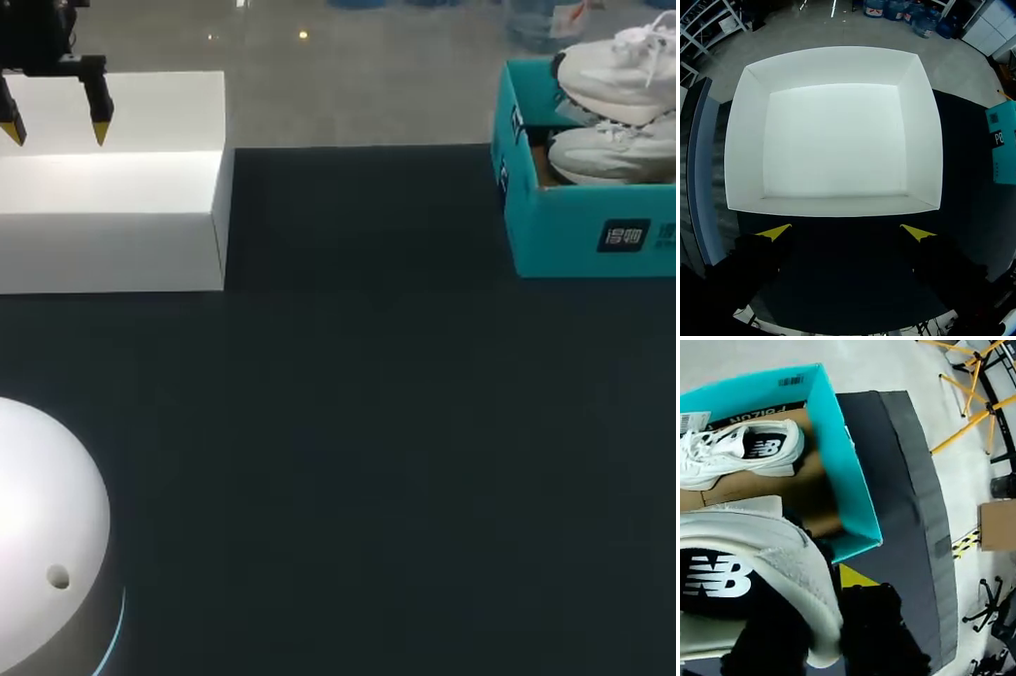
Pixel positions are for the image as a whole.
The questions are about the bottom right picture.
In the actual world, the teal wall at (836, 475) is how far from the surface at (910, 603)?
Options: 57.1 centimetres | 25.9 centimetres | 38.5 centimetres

38.5 centimetres

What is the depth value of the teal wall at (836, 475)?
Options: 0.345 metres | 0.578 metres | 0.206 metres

0.345 metres

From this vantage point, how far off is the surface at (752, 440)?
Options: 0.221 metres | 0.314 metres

0.314 metres

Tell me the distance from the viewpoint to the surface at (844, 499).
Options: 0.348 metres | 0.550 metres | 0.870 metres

0.348 metres

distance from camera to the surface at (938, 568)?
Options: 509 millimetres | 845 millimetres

509 millimetres

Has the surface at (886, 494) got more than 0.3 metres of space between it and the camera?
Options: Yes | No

Yes

